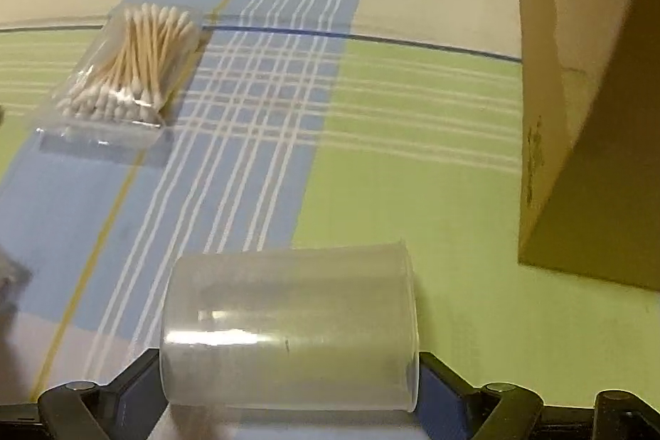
Teleop here, how wide is the translucent plastic cup at <291, 325> so I can set the jaws? A rough figure will do. Tell me briefly.
Approximately 4 cm.
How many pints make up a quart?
Two pints.
I'd like the real length of the translucent plastic cup at <291, 325>, please. A rough figure will do. Tell me briefly.
Roughly 6 cm at its longest.
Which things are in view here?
A translucent plastic cup, a clear bag of cotton swabs, part of a brown box, black gripper fingers and a patterned cloth.
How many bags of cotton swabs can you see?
Just one.
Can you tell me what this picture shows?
A black gripper is at a translucent plastic cup lying on its side over a blue and green patterned cloth, with a bag of cotton swabs and a brown box nearby.
